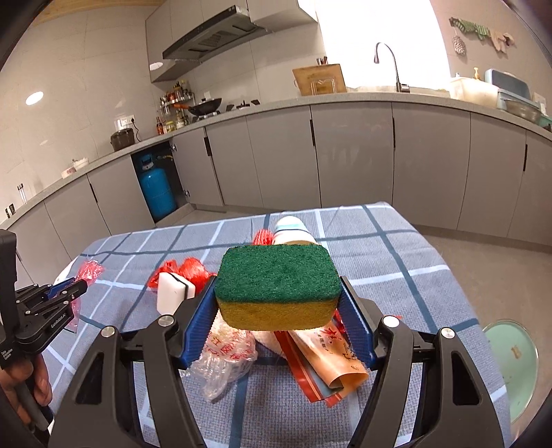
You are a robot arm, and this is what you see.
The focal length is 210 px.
Is the surface at (380, 149) more than 40 cm from where the picture was taken? Answer: Yes.
Need depth of the surface at (209, 51) from the camera. No need to be exact. Answer: 149 cm.
90 cm — is the surface at (231, 190) closer than that to the camera? Answer: No.
